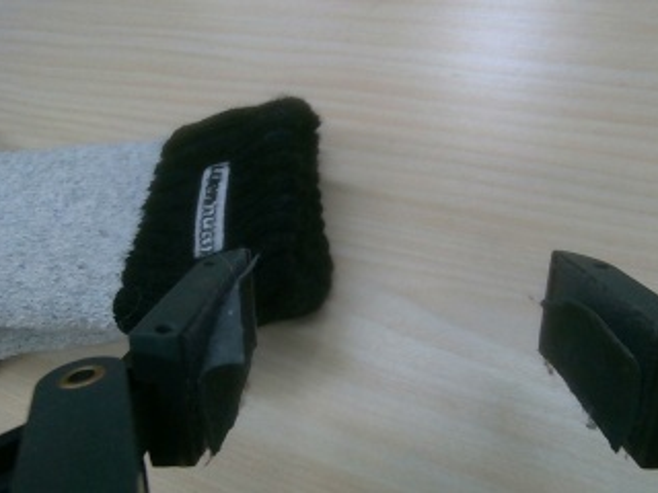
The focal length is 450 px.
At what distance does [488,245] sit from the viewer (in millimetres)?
164

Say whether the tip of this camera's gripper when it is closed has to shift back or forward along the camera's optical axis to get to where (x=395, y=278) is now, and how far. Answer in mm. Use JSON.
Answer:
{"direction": "forward", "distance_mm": 55}

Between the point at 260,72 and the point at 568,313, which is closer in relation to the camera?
the point at 568,313

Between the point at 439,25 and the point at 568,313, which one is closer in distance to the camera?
the point at 568,313

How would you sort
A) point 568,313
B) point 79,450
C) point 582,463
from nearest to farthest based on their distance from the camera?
point 79,450, point 568,313, point 582,463

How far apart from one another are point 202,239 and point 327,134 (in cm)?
8.6

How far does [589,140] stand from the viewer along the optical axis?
0.574ft

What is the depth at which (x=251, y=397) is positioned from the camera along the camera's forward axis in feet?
0.515

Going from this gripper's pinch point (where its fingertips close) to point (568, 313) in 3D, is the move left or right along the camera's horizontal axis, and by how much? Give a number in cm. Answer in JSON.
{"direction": "right", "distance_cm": 3.2}

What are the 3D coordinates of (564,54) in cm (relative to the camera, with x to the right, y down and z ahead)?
(10.9, -8.9, 19.9)

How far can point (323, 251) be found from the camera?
0.539ft

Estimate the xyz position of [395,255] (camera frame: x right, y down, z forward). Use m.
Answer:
(0.026, 0.004, 0.171)

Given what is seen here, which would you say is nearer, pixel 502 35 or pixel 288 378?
pixel 288 378

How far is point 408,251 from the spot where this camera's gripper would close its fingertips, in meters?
0.061

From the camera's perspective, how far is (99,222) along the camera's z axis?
174 mm

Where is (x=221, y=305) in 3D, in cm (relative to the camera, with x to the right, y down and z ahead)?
(-1.9, 1.1, 8.2)

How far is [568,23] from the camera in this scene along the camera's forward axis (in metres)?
0.207

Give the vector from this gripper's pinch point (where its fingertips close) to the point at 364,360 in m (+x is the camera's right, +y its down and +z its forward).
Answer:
(-0.003, 0.033, 0.043)

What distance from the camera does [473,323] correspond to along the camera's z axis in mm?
152

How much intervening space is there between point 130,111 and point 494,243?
0.198 meters

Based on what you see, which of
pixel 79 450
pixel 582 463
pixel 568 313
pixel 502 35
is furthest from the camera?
pixel 502 35

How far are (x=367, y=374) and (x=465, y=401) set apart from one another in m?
0.033

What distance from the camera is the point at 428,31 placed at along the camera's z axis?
22.5 cm

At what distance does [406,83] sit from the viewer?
0.694ft

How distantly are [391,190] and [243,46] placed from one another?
0.131m

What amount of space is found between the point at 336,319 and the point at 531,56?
15.3cm

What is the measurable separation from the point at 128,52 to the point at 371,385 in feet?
0.785
